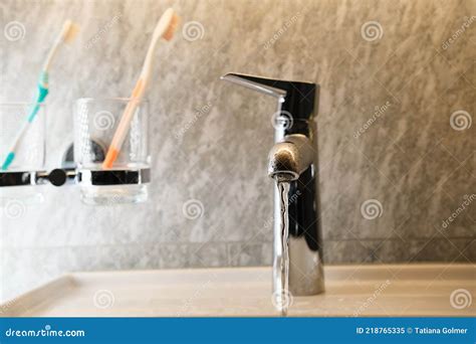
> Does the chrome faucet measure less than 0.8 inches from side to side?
No
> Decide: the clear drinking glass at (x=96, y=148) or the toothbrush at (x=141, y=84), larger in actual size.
toothbrush
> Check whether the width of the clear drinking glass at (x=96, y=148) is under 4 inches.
Yes
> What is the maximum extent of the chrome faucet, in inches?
7.4
